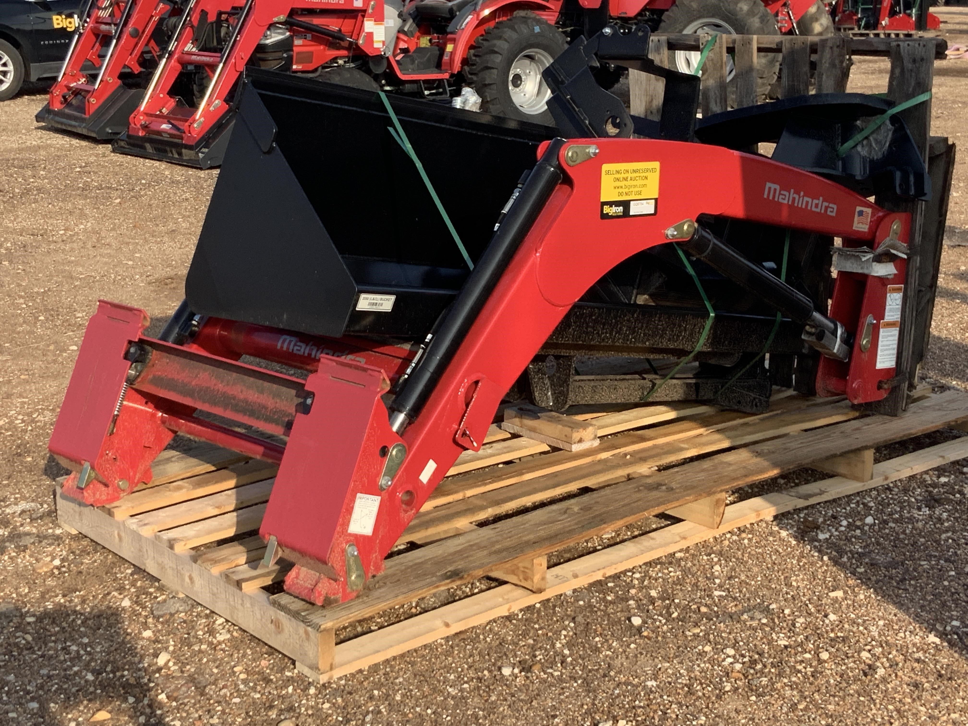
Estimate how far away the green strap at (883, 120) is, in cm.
415.6
